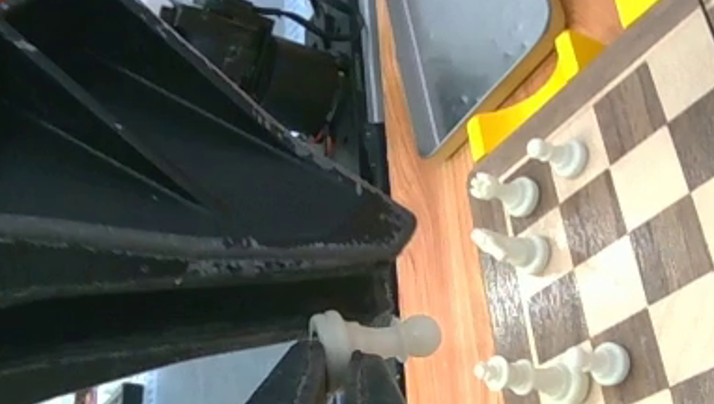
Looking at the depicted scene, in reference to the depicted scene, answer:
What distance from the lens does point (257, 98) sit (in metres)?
0.557

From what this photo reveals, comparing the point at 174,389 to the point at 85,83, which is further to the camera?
the point at 174,389

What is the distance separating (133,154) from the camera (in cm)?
14.2

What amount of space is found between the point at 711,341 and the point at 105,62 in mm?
207

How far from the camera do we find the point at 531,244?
1.110 feet

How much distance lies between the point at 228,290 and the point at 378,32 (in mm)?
453

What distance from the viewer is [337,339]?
0.152 meters

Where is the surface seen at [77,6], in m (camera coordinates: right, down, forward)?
(-0.052, -0.036, 0.153)

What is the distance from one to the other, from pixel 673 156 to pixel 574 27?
12.5 centimetres

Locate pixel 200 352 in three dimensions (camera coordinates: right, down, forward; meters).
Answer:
(-0.030, 0.029, 0.152)

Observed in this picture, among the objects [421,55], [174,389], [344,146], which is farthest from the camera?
[174,389]

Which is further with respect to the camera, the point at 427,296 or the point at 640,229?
the point at 427,296

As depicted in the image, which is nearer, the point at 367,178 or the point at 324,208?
the point at 324,208

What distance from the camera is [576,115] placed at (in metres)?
0.343

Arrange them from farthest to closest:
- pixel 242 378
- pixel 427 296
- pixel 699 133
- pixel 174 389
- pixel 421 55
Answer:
pixel 174 389 > pixel 242 378 > pixel 421 55 > pixel 427 296 > pixel 699 133

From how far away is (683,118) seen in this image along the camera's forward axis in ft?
0.955

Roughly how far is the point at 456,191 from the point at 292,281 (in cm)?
30.6

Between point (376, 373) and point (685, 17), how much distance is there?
9.19 inches

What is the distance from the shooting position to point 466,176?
1.471 feet

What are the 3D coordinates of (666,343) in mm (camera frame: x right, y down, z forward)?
(108, 49, 274)

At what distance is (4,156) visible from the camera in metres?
0.139

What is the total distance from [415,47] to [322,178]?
0.387 m

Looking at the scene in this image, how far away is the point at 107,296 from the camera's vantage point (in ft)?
0.483
